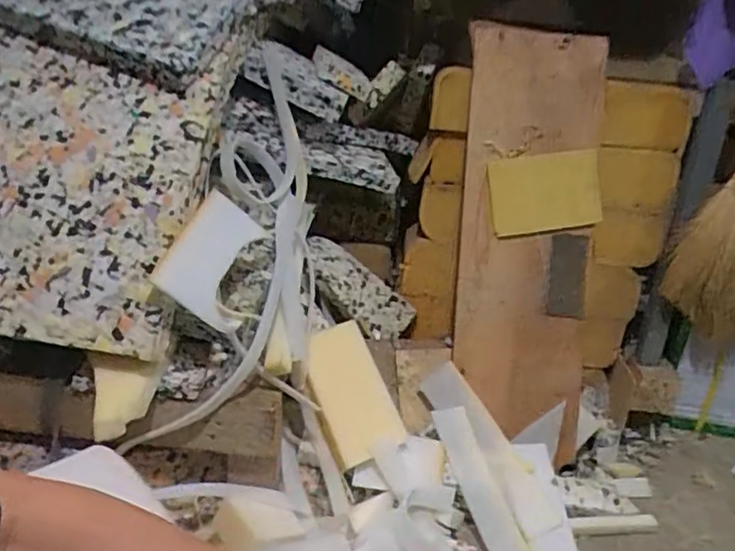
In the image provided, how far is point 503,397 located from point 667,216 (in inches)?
20.14

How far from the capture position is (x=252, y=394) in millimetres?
957

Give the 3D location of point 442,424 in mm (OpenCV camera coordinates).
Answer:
(140, 279, 1148)

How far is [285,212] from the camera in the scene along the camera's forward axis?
1.099m

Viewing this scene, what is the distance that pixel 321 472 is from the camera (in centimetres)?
107.1

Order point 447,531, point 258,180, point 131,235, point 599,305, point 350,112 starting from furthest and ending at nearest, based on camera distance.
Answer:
point 599,305 > point 350,112 > point 258,180 > point 447,531 > point 131,235

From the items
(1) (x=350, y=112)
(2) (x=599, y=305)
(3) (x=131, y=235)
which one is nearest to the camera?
(3) (x=131, y=235)

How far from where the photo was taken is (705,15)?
103.7 centimetres

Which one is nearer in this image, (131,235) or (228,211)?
(131,235)

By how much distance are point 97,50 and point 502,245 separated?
76.6cm

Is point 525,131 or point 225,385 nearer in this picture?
point 225,385

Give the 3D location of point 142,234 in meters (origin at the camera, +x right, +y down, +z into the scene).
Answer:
(-0.331, -0.060, 0.906)

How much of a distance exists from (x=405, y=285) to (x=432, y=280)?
0.082 m

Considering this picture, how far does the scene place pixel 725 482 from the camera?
1.259m

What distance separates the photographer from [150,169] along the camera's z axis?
92.9 centimetres

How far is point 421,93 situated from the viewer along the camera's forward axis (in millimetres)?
1191

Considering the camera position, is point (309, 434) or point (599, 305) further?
point (599, 305)

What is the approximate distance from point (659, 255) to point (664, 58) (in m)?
0.402

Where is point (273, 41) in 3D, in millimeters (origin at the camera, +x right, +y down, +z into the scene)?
(-188, -468, 1230)

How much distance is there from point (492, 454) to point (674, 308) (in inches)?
20.12

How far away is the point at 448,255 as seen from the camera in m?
1.251

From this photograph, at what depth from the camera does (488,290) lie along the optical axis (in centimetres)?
120.2

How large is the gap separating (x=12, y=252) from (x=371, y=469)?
0.656 m
